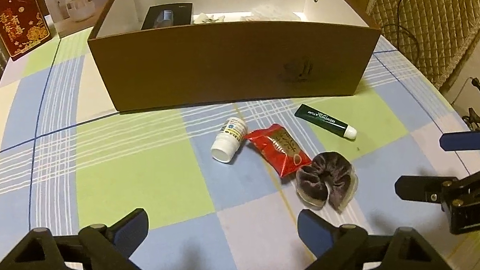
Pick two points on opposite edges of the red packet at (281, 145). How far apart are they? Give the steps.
Real size ≈ 3.7 cm
Endpoints: (266, 159), (291, 137)
Apparent size = √((291 − 266)² + (159 − 137)²) = 33 px
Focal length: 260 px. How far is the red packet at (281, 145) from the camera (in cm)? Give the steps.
Depth = focal length × real size / apparent size = 260 × 3.7 / 33 = 29.2 cm
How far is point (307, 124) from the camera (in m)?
0.323
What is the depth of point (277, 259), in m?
0.229
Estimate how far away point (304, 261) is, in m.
0.226
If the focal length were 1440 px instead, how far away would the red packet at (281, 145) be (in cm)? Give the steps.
Depth = focal length × real size / apparent size = 1440 × 3.7 / 33 = 161.5 cm
